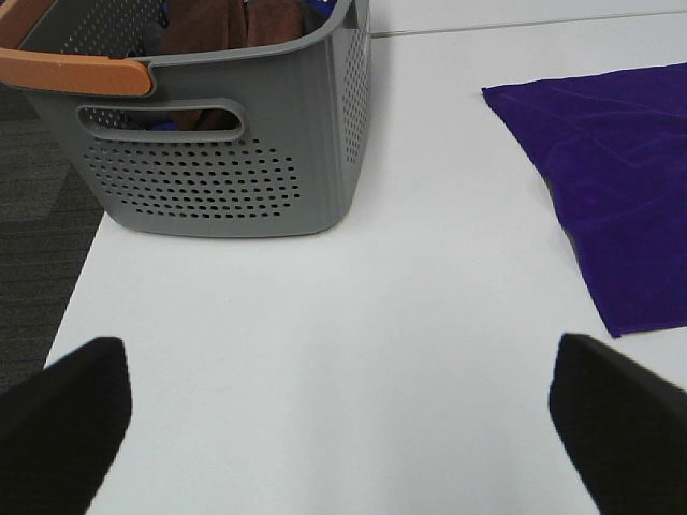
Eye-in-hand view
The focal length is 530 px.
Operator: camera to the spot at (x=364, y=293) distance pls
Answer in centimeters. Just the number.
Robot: 43.7
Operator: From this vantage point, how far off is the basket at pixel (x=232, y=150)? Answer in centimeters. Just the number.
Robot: 39.9
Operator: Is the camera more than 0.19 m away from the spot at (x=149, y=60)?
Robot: yes
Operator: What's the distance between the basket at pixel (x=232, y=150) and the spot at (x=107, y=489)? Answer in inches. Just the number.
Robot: 9.8
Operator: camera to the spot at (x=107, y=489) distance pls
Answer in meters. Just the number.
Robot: 0.359
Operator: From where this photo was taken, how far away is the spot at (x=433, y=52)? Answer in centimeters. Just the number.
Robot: 65.0
